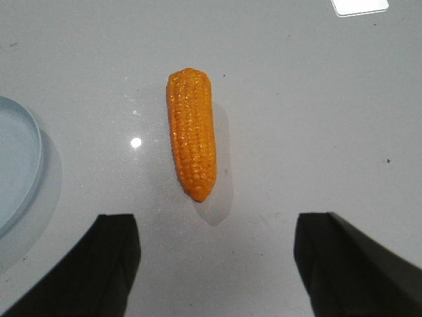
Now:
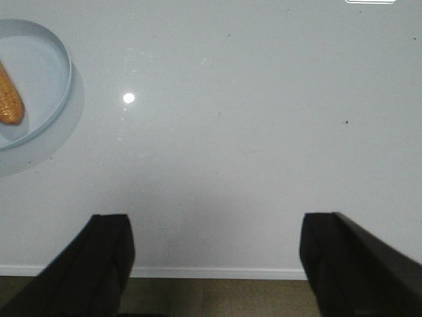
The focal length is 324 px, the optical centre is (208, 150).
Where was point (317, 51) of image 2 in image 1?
[331, 77]
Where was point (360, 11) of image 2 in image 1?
[373, 23]
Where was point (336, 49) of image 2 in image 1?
[354, 71]
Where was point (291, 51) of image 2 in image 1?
[300, 82]
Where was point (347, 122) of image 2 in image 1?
[388, 161]
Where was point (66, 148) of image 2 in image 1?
[42, 244]
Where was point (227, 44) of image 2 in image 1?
[222, 85]
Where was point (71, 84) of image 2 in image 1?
[44, 160]
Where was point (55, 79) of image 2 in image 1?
[25, 157]
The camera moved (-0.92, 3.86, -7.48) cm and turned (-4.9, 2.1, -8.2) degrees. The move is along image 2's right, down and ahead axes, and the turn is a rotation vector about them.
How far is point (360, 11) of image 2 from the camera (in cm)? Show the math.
In image 1: (373, 23)
Lens distortion: small
Without the rotation = (373, 23) rotated by (4.9, -2.1, 8.2) degrees = (382, 18)
Parallax in x = 382 − 360 = 22 px
Pixels from centre = 382 − 208 = 174 px
Depth = (focal length × move right − pixels from centre × move ahead) / parallax = (324 × (-0.92) − 174 × (-7.48)) / 22 = (-298.08 − (-1301.52)) / 22 = 1003.44 / 22 = 45.6 cm
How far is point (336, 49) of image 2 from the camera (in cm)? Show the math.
In image 1: (354, 71)
Lens distortion: small
Without the rotation = (354, 71) rotated by (4.9, -2.1, 8.2) degrees = (355, 64)
Parallax in x = 355 − 336 = 19 px
Pixels from centre = 355 − 208 = 147 px
Depth = (focal length × move right − pixels from centre × move ahead) / parallax = (324 × (-0.92) − 147 × (-7.48)) / 19 = (-298.08 − (-1099.56)) / 19 = 801.48 / 19 = 42.2 cm
